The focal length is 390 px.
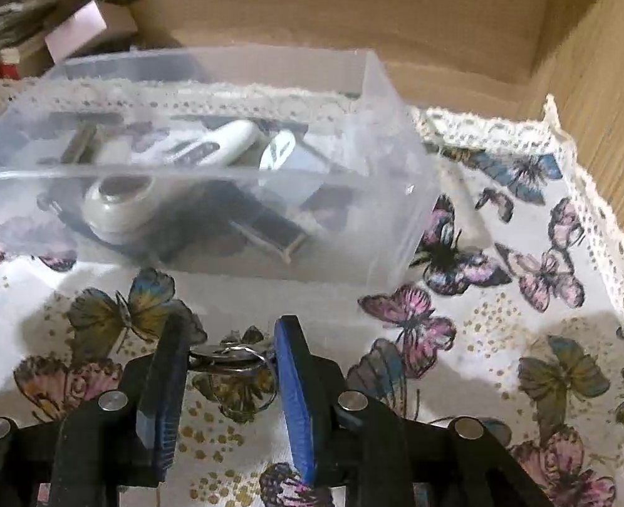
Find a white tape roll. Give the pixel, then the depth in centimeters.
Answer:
(123, 198), 16.0 centimeters

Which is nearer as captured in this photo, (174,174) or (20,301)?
(174,174)

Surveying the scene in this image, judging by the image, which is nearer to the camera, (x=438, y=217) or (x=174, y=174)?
(x=174, y=174)

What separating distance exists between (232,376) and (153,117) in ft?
0.822

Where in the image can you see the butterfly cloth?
[520, 352]

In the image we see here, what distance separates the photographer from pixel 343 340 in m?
0.189

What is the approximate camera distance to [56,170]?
0.474 feet

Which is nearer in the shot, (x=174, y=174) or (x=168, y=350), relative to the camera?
(x=168, y=350)

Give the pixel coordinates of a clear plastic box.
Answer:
(395, 170)

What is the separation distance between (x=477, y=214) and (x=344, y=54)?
0.148 m

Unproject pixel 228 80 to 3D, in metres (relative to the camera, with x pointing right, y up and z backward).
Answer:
(-0.067, 0.148, -0.303)

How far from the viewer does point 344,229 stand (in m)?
0.178

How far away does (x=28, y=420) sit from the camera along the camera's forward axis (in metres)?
0.133

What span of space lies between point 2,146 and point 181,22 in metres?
0.240

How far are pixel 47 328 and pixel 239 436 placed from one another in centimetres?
11.6

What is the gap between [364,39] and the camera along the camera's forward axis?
0.342 metres

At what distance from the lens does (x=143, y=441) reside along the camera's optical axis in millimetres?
65

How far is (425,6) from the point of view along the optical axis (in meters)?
0.310

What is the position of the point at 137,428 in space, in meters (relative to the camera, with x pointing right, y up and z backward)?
(-0.034, -0.036, -0.067)

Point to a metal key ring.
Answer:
[232, 358]

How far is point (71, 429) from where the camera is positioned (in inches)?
2.34
